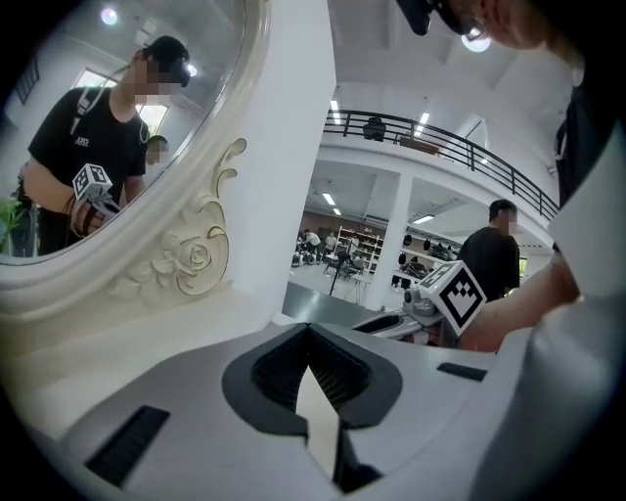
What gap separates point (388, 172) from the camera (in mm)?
2138

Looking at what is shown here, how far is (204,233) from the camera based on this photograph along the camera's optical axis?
227 millimetres

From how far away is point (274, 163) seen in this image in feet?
1.233

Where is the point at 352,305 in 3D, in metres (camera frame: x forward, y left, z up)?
(2.303, -0.690, -0.912)

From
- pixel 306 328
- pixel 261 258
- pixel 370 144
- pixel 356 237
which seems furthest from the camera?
pixel 356 237

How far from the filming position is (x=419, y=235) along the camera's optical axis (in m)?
2.459

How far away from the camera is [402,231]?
2.040m

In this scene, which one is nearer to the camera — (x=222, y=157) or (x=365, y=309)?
(x=222, y=157)

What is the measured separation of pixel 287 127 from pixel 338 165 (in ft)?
8.244

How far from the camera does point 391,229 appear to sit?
6.894 feet

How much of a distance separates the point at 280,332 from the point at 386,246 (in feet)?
7.834

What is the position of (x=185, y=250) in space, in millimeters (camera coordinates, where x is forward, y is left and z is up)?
(186, 192, 0)

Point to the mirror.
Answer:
(99, 147)

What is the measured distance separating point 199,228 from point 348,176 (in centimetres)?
323.3

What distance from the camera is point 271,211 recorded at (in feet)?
1.450

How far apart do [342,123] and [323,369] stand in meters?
3.548

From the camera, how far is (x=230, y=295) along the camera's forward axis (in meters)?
0.301

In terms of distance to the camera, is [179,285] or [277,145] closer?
[179,285]
